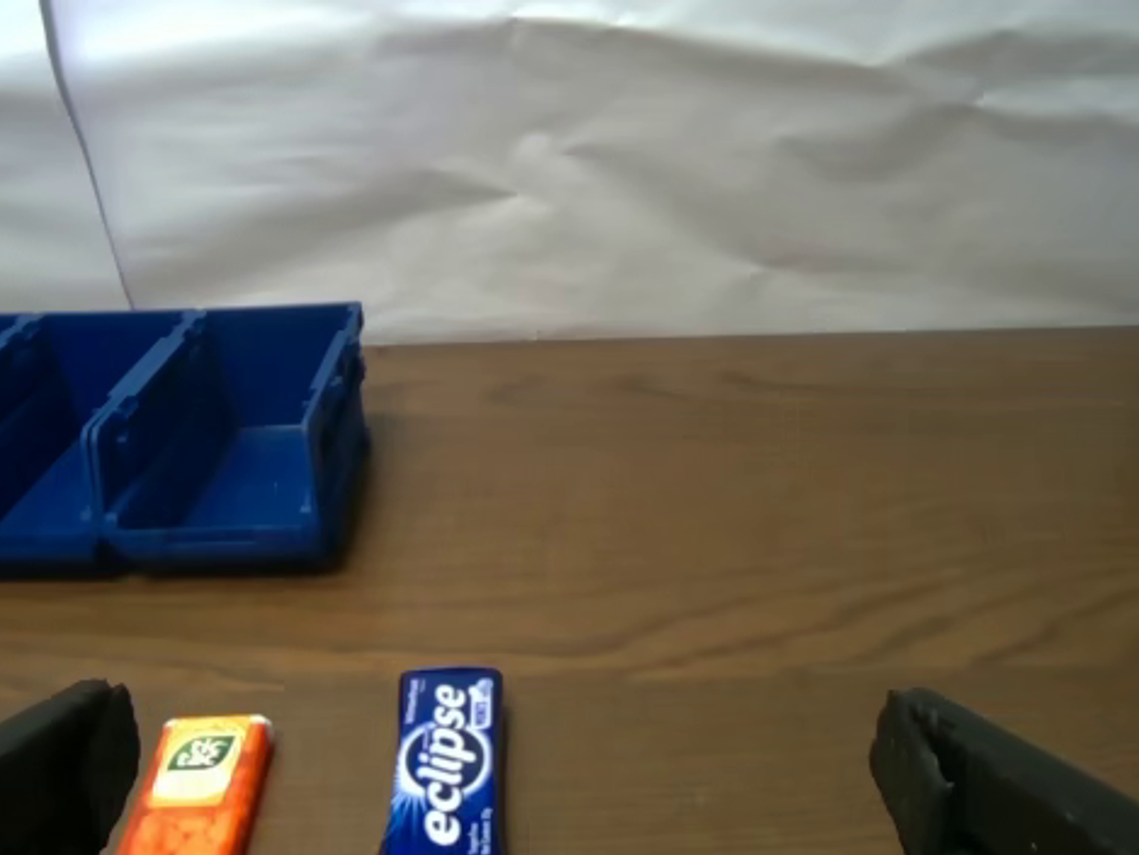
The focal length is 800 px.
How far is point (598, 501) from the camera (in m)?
0.427
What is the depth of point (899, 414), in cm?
50.1
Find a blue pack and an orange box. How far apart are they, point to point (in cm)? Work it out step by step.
Blue pack: pixel (445, 817), depth ~ 24.6 cm
Orange box: pixel (195, 805), depth ~ 25.8 cm
Offset in the image plane ~ 8.3 cm
Depth offset = 25.8 - 24.6 = 1.2 cm
Distance = sqrt(offset in the image plane**2 + depth offset**2) = sqrt(8.3**2 + 1.2**2) = 8.4 cm
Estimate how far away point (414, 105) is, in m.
0.517
